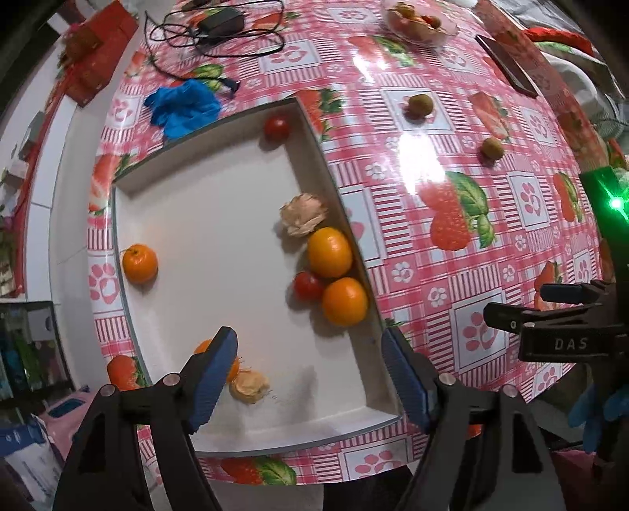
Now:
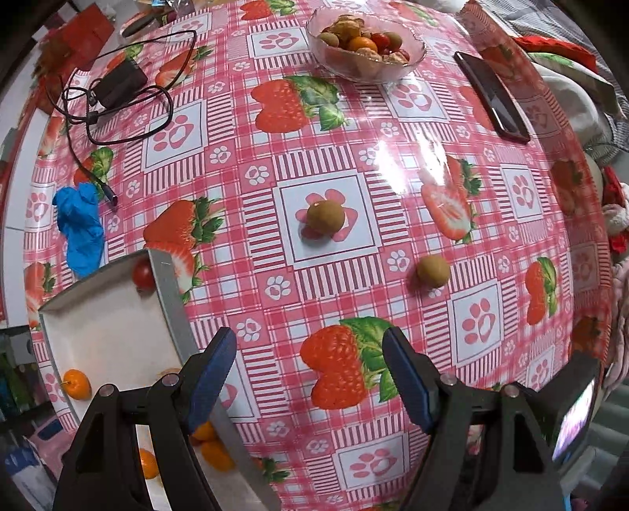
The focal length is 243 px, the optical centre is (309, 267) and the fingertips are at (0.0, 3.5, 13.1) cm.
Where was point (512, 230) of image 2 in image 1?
[535, 146]
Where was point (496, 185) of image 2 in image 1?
[518, 116]
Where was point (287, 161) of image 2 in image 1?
[385, 77]
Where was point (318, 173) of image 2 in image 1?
[407, 86]
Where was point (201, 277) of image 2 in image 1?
[330, 134]
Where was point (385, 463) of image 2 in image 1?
[490, 332]
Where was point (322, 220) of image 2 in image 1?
[423, 106]
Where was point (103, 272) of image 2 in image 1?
[229, 123]
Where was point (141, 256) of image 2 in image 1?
[281, 107]
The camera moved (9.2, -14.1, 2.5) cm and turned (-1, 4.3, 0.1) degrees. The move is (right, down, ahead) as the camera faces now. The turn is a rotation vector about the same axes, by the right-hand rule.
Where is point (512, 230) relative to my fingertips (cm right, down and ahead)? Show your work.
Match in image 1: (535, 146)
Lens distortion: too large to triangulate
Depth ≈ 19.5 cm
Right of the camera ≈ 22.2 cm
Down from the camera ≈ -4.1 cm
From the fingertips = (right, down, depth) − fingertips = (22.2, -4.1, 19.5) − (0.0, 3.5, 13.1) = (22.2, -7.6, 6.4) cm
Between the fingers? no
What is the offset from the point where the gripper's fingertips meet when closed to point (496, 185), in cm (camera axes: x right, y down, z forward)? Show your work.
Match in image 1: (518, 116)
Lens distortion: too large to triangulate
Depth ≈ 19.6 cm
Right of the camera ≈ 20.4 cm
Down from the camera ≈ -9.0 cm
From the fingertips = (right, down, depth) − fingertips = (20.4, -9.0, 19.6) − (0.0, 3.5, 13.1) = (20.4, -12.5, 6.5) cm
Between the fingers? no
